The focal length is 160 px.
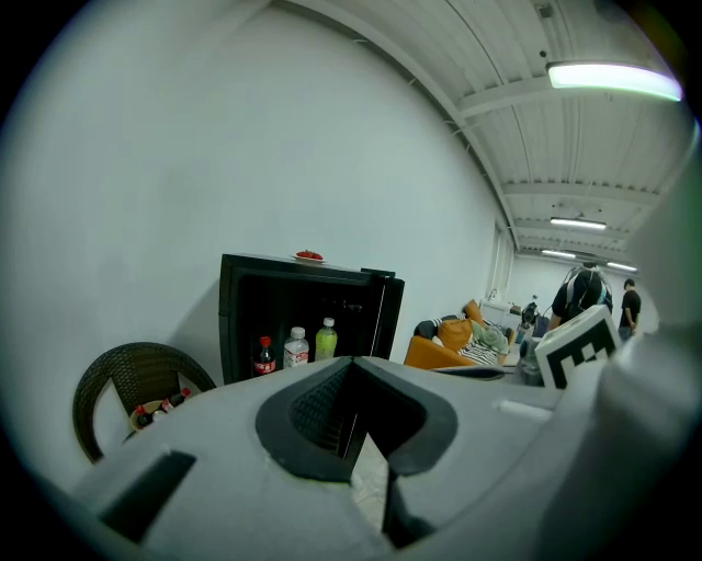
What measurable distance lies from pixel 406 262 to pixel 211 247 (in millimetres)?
1108

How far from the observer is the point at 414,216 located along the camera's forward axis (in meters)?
1.11

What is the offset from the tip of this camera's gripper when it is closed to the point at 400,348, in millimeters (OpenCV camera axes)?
(397, 538, 1166)

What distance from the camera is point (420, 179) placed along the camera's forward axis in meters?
1.11

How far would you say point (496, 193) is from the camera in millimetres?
2338

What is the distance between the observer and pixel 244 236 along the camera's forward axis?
0.58m

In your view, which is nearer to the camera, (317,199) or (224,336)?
(224,336)

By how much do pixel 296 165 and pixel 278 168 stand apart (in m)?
0.09

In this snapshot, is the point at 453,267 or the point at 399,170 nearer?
the point at 399,170

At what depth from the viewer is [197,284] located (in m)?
0.51

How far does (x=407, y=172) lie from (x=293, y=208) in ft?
2.81

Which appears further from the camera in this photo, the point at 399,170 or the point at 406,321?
the point at 406,321

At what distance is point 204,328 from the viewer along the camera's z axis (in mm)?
530

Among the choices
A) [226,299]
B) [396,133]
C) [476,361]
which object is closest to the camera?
[226,299]

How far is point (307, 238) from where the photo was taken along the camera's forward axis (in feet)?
2.40

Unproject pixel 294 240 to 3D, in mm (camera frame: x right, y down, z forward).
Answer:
(-253, -165, 698)

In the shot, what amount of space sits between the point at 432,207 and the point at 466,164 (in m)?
1.19

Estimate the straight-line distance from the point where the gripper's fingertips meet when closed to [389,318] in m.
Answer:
0.32

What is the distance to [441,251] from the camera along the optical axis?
1393 mm

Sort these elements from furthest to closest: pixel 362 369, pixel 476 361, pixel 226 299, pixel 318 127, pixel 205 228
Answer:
pixel 476 361, pixel 318 127, pixel 205 228, pixel 226 299, pixel 362 369

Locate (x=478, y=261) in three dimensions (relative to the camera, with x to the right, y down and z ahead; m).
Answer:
(1.867, -0.242, 2.085)

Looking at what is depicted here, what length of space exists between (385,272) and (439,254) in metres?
1.21

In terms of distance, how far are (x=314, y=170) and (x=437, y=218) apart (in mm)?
1088

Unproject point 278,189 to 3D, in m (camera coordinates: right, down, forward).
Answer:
(-0.314, -0.379, 0.621)

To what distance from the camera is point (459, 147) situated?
145.4cm

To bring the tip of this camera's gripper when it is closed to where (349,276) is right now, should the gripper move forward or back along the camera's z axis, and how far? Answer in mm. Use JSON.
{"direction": "forward", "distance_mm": 290}

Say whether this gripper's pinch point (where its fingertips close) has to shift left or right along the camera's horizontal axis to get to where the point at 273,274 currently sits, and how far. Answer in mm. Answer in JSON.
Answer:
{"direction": "left", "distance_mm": 164}
